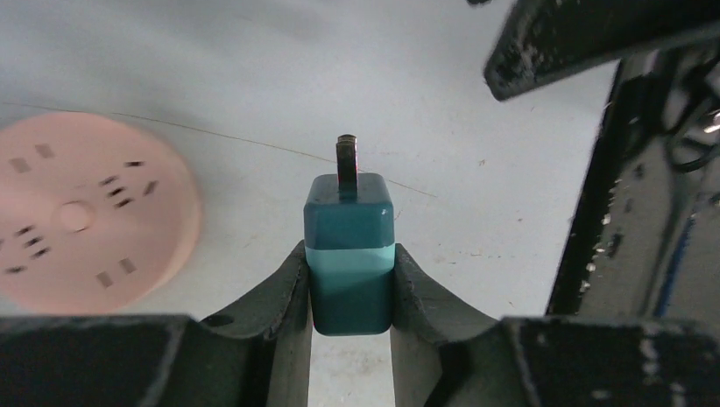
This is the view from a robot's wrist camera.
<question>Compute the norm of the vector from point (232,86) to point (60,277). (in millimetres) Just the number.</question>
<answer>130</answer>
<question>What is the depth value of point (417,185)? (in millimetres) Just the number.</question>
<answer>230</answer>
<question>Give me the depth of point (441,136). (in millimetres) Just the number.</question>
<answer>230</answer>
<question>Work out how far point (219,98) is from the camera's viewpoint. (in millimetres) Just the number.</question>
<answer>212</answer>
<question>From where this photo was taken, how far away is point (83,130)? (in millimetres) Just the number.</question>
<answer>177</answer>
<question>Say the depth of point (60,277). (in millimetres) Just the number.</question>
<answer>180</answer>
